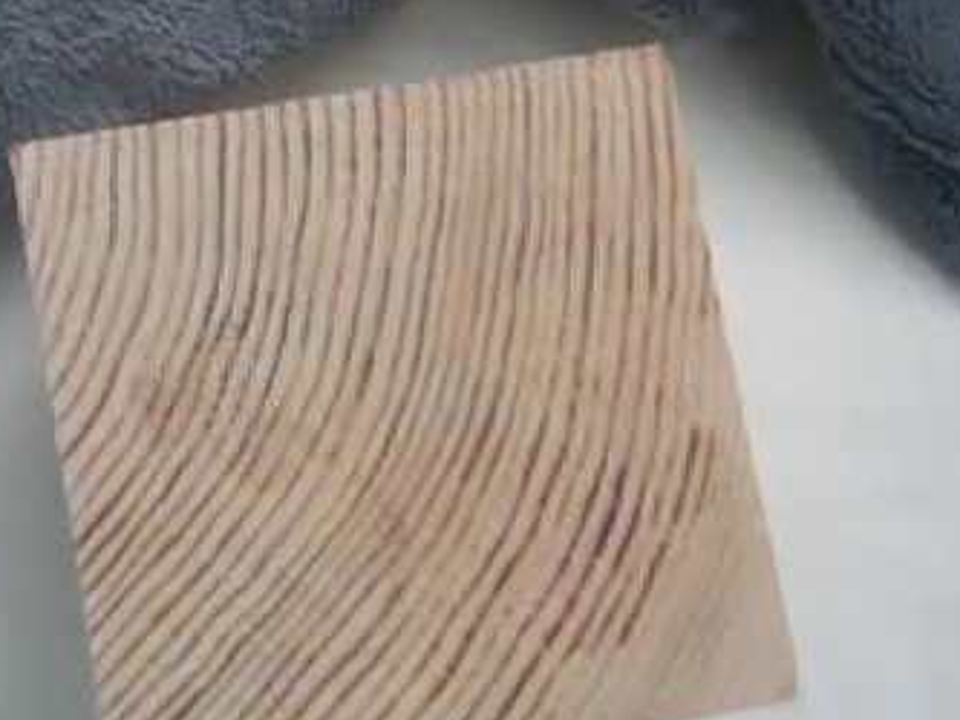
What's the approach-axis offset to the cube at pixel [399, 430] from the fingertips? 4.5 centimeters
